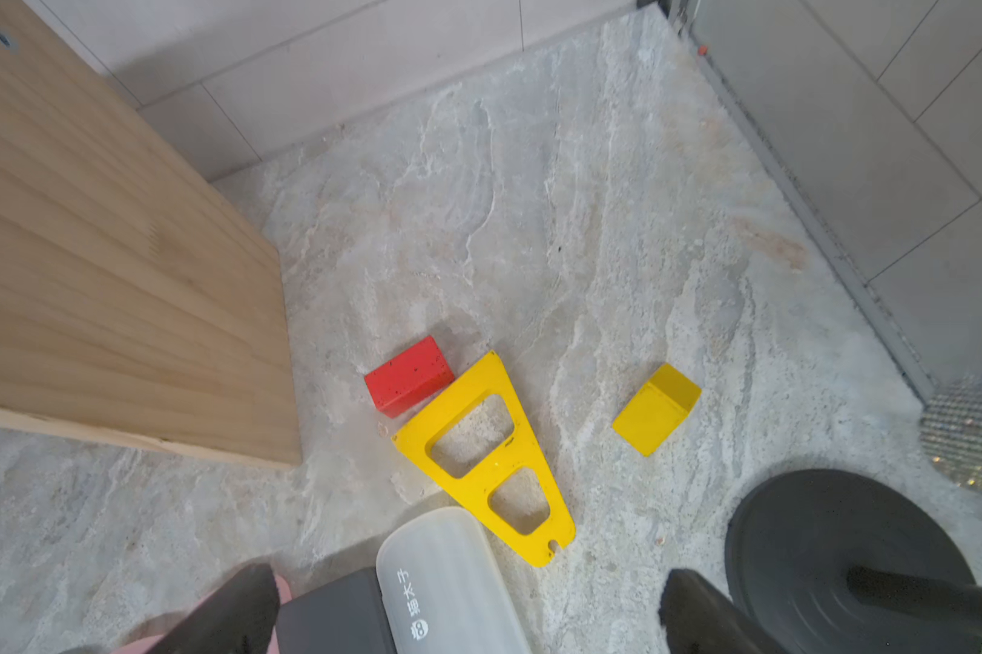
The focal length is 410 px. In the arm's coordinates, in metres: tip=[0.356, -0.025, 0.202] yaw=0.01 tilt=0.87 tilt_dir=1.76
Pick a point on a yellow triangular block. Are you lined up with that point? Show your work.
Yellow triangular block: pixel (482, 382)
Where the gripper would land if it went straight down: (529, 553)
Error right in the picture ≈ -0.028 m
Error up in the picture ≈ 0.105 m
Picture right, in the arm's axes = (cos(yaw), sin(yaw)) = (cos(0.01), sin(0.01)) = (1.000, 0.010)
Picture up, in the arm's axes = (-sin(yaw), cos(yaw)) = (-0.010, 1.000)
Move = error right × picture right + error up × picture up = -0.028 × (1.000, 0.010) + 0.105 × (-0.010, 1.000) = (-0.029, 0.105) m
New position = tip + move = (0.356, -0.025) + (-0.029, 0.105) = (0.327, 0.080) m
Distance to move = √((-0.029)² + 0.105²) = 0.109 m
Lined up (within 0.02 m)? 0.109 ≥ 0.02, so no
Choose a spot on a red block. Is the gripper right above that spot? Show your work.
Red block: pixel (418, 372)
Where the gripper would land if it went straight down: (529, 553)
Error right in the picture ≈ -0.072 m
Error up in the picture ≈ 0.111 m
Picture right, in the arm's axes = (cos(yaw), sin(yaw)) = (cos(0.01), sin(0.01)) = (1.000, 0.010)
Picture up, in the arm's axes = (-sin(yaw), cos(yaw)) = (-0.010, 1.000)
Move = error right × picture right + error up × picture up = -0.072 × (1.000, 0.010) + 0.111 × (-0.010, 1.000) = (-0.073, 0.110) m
New position = tip + move = (0.356, -0.025) + (-0.073, 0.110) = (0.283, 0.085) m
Distance to move = √((-0.073)² + 0.110²) = 0.132 m
Lined up (within 0.02 m)? 0.132 ≥ 0.02, so no
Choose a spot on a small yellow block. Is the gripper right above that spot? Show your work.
Small yellow block: pixel (663, 400)
Where the gripper would land if it went straight down: (529, 553)
Error right in the picture ≈ 0.090 m
Error up in the picture ≈ 0.083 m
Picture right, in the arm's axes = (cos(yaw), sin(yaw)) = (cos(0.01), sin(0.01)) = (1.000, 0.010)
Picture up, in the arm's axes = (-sin(yaw), cos(yaw)) = (-0.010, 1.000)
Move = error right × picture right + error up × picture up = 0.090 × (1.000, 0.010) + 0.083 × (-0.010, 1.000) = (0.089, 0.084) m
New position = tip + move = (0.356, -0.025) + (0.089, 0.084) = (0.445, 0.059) m
Distance to move = √(0.089² + 0.084²) = 0.122 m
Lined up (within 0.02 m)? 0.122 ≥ 0.02, so no
